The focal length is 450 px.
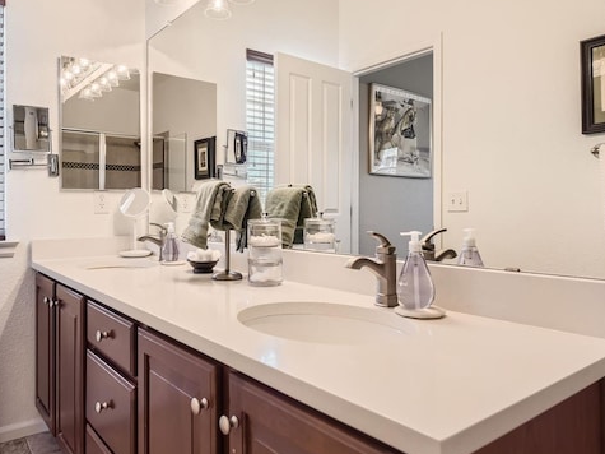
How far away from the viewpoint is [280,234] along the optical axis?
1563mm

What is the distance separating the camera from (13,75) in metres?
1.95

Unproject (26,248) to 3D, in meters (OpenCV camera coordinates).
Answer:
(-1.28, 0.10, 2.00)

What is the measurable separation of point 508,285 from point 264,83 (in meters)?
1.15

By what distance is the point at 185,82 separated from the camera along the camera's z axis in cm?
217

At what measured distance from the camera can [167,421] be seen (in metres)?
0.98

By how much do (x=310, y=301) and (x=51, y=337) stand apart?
1217mm

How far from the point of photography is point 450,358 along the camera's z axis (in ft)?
2.41

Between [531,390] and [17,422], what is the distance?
223cm

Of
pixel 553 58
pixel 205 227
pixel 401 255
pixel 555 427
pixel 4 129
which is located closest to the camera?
pixel 555 427

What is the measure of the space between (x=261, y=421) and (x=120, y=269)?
1.26 m

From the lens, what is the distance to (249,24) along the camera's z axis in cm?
183

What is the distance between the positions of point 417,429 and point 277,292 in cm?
83

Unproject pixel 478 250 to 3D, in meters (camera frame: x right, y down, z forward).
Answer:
(0.40, 0.05, 1.08)

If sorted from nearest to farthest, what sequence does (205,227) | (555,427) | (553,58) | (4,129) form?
(555,427) < (553,58) < (205,227) < (4,129)

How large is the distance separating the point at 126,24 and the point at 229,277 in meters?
1.64

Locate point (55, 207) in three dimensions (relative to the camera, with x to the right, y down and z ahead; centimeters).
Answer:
(-119, -9, 208)

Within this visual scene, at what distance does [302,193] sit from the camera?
1.55m

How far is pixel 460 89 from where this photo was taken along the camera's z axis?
1132 millimetres

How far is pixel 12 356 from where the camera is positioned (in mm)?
2004

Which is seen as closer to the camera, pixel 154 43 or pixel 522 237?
pixel 522 237

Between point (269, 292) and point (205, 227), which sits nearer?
point (269, 292)
